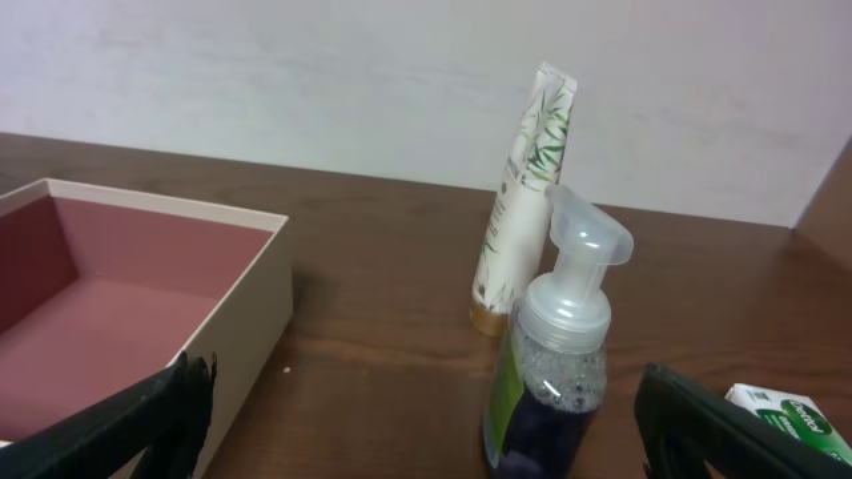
Query: Tell me, which is farther from the gripper's fingertips: the lotion tube seen at (526, 200) or the green packet seen at (786, 413)?
Result: green packet
Query: To get the lotion tube seen at (526, 200) onto the pump bottle seen at (558, 359), is the required image direction down or up?
Result: down
Query: Centring the pump bottle seen at (558, 359) horizontally in the frame: does it need to travel right or left?
Result: left
